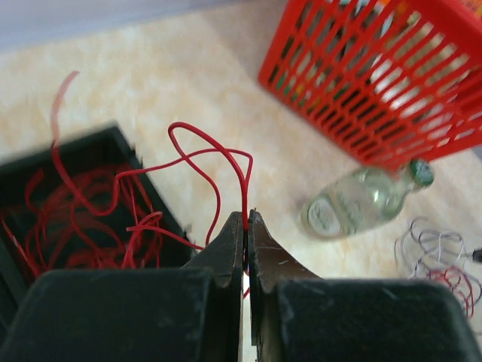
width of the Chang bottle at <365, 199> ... 5.8 cm
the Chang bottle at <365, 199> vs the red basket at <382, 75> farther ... the red basket
